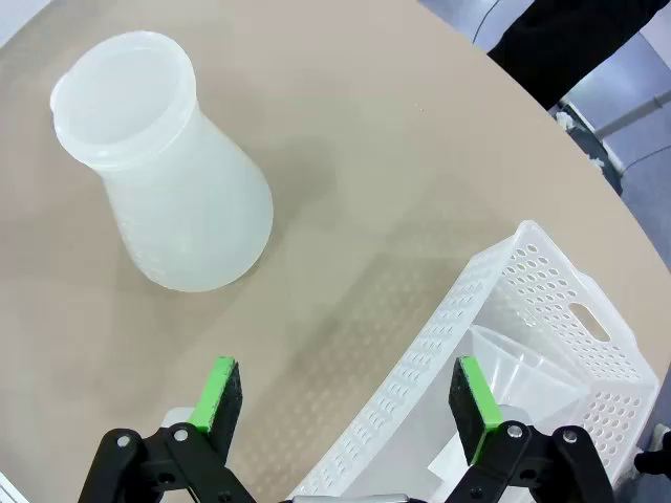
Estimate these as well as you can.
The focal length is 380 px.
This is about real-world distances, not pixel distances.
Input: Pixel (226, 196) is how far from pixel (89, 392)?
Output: roughly 189 millimetres
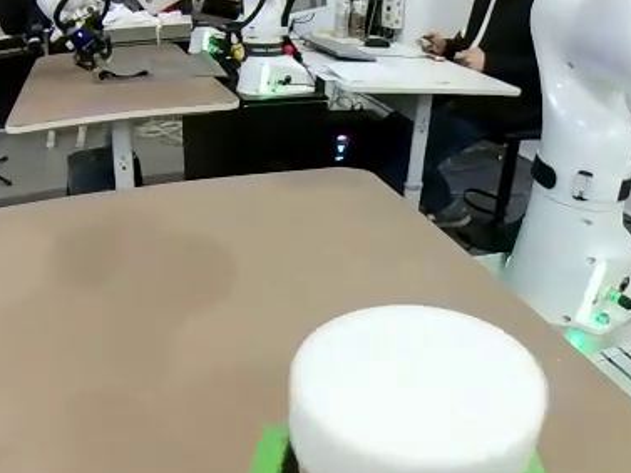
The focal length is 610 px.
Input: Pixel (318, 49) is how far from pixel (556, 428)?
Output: roughly 2060 millimetres
